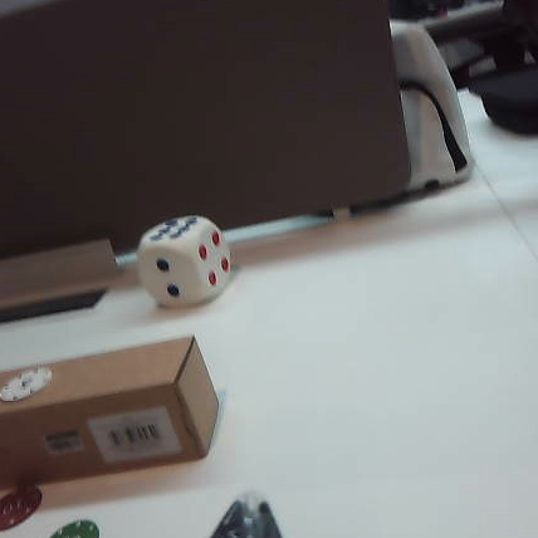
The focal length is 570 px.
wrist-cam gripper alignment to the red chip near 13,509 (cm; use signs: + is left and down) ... 21, 28
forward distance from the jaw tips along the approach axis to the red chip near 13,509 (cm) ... 20
